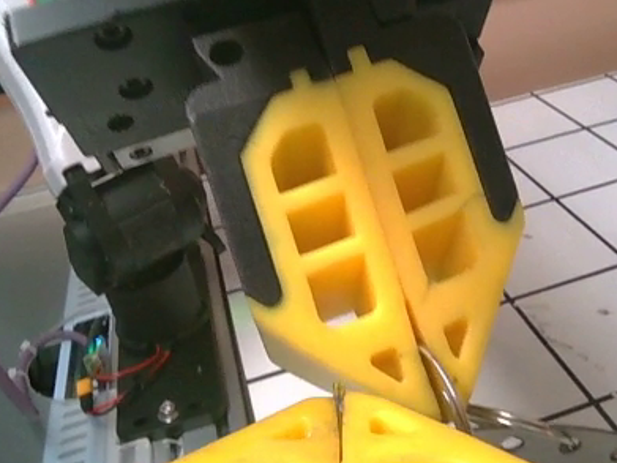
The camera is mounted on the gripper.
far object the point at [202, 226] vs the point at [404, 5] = The point at [202, 226].
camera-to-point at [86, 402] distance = 423 mm.
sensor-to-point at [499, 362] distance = 410 mm.
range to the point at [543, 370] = 398 mm.
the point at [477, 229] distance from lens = 111 mm.
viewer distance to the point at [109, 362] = 461 mm.
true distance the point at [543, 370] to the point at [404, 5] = 341 mm.
